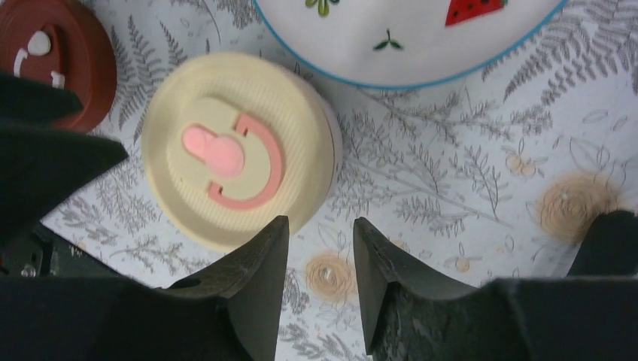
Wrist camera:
> Which vertical edge of the picture, left or right, is furthest from the red lid at (67,58)?
right
> If the photo were flipped vertically, which side would the red lid at (67,58) be on, left or right?
left
